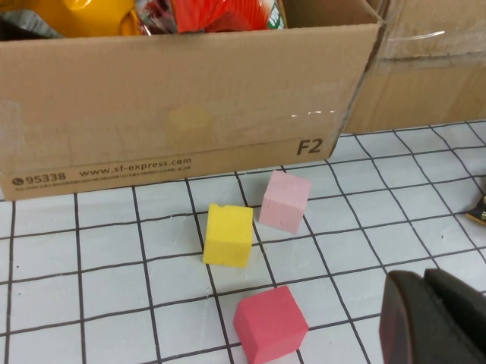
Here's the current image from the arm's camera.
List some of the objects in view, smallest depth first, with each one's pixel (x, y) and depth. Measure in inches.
- pink cube: [269, 325], 12.4 in
- cardboard box: [80, 114], 13.6 in
- yellow plastic package: [71, 18], 14.1 in
- yellow cube: [229, 230], 14.5 in
- pink cube: [285, 197], 15.8 in
- black object: [478, 214], 18.0 in
- cardboard box: [429, 66], 18.3 in

